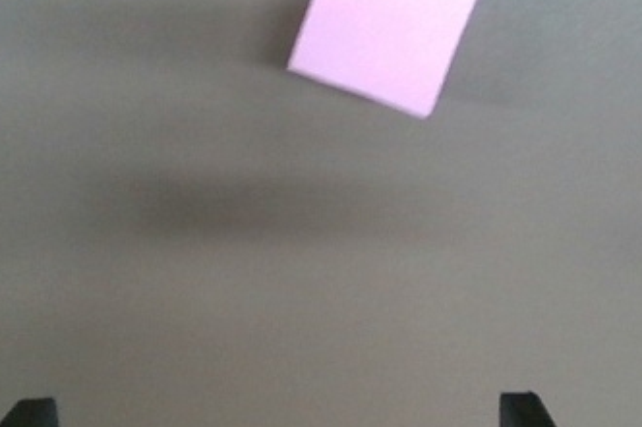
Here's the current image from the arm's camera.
quick check: the pink block at x=389, y=12 left or right of the tool tip
right
How far into the scene is the pink block at x=389, y=12, counting from the camera, in centimetres? Leave out the unit.
30.1
